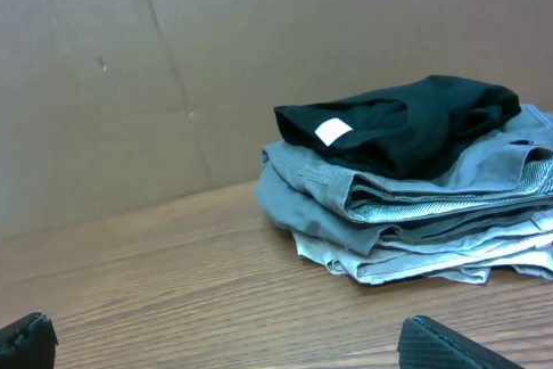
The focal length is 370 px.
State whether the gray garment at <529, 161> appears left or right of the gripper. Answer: Right
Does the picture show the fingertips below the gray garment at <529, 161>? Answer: Yes
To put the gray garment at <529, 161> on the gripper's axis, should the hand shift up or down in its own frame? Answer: Down
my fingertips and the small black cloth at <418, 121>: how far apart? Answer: Roughly 32.7 centimetres
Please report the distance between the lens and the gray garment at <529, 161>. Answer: Roughly 29.5 centimetres
